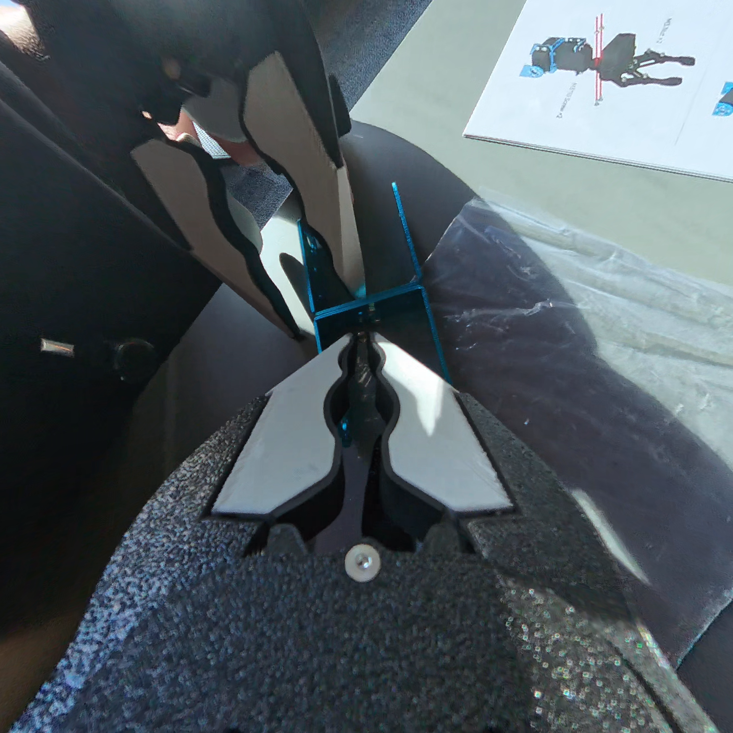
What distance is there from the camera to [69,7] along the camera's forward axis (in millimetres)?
100

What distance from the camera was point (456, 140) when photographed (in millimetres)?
181

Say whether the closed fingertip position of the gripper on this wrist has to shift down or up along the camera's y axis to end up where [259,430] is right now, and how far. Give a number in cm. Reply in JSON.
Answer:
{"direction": "down", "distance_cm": 3.2}

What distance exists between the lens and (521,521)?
61 millimetres

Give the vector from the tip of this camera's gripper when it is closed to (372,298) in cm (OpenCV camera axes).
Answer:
(0.4, -1.8, -0.3)

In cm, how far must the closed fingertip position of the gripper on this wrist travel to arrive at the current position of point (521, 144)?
13.9

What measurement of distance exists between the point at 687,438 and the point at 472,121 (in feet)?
0.638

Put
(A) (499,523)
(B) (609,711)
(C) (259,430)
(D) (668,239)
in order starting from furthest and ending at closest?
(D) (668,239)
(C) (259,430)
(A) (499,523)
(B) (609,711)

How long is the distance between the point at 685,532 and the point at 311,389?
15.7 centimetres

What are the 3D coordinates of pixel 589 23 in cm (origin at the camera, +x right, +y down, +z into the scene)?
(12.5, -19.2, 17.2)

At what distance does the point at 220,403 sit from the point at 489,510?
0.167m

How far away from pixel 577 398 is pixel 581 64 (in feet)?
0.605

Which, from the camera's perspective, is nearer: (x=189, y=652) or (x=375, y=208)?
(x=189, y=652)

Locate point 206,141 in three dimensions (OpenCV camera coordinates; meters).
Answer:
(-0.571, -0.802, 1.096)

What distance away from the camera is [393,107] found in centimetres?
19.7

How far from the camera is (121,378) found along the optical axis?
194mm

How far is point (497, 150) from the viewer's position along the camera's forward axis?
0.173 meters

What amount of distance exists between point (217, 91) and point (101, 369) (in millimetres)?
163

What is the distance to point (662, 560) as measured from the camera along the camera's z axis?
0.122 metres

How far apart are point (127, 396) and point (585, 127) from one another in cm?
31.0

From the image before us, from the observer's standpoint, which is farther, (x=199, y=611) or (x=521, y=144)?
(x=521, y=144)

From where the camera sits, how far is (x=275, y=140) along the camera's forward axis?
122 mm

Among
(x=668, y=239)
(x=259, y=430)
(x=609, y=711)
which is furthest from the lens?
(x=668, y=239)

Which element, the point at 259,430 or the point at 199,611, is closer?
the point at 199,611

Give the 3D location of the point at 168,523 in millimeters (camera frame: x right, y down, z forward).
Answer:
(-39, 31, 61)

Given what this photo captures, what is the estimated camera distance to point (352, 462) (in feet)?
0.524

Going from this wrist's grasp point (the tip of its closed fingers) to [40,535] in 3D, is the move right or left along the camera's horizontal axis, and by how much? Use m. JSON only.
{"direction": "left", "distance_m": 0.209}
